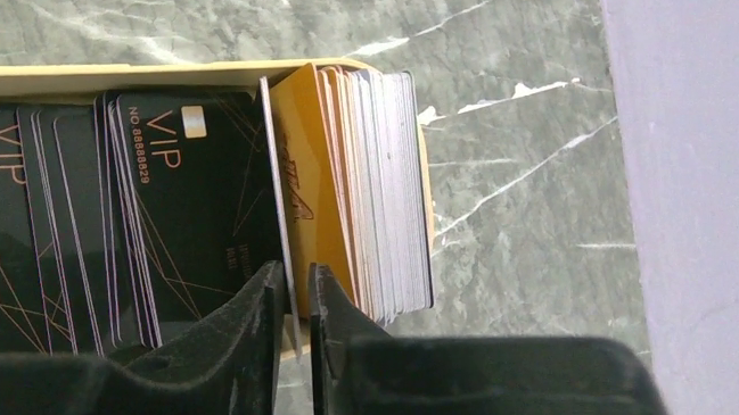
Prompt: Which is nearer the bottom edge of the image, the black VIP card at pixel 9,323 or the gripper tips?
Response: The black VIP card at pixel 9,323 is closer to the bottom edge than the gripper tips.

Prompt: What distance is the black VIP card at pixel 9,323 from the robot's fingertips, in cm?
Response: Straight-line range from the fingertips to the black VIP card at pixel 9,323: 9.0 cm.

